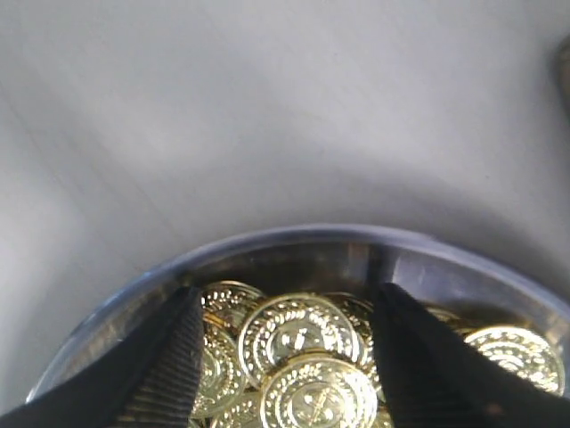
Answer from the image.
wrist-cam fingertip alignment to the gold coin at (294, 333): 0.1 centimetres right and 0.4 centimetres down
